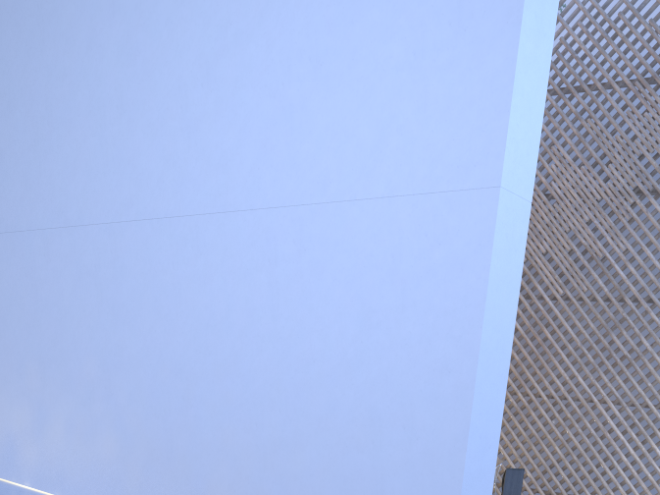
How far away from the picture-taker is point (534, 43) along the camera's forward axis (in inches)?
113

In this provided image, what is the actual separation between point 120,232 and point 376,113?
1.60 m

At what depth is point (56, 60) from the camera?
15.7 feet

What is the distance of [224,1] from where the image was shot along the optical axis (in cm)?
387

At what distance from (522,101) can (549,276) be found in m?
4.16

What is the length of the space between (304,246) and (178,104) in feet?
3.43

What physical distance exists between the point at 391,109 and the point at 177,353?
142 cm

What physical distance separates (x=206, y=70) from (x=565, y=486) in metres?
5.30

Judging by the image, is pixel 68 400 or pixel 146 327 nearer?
pixel 146 327

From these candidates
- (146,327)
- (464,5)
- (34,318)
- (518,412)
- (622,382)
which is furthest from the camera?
(518,412)

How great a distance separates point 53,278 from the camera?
4.59 metres

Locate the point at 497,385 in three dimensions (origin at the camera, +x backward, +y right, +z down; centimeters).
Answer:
(-272, 56, 43)

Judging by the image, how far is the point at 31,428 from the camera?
15.1 ft

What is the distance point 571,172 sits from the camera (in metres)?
6.86

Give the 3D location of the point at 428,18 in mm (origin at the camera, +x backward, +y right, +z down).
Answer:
(-3076, 329, -691)

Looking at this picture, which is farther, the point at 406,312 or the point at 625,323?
the point at 625,323

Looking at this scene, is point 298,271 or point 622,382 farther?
point 622,382

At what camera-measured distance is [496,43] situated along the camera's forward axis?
2.85 m

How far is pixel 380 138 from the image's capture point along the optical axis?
10.3 feet

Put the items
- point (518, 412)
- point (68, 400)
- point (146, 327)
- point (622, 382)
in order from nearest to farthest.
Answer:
point (146, 327) → point (68, 400) → point (622, 382) → point (518, 412)

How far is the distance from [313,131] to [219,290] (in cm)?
75

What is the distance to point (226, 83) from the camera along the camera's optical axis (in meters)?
3.79

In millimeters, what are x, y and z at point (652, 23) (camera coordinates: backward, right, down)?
(-6736, 2361, -1534)
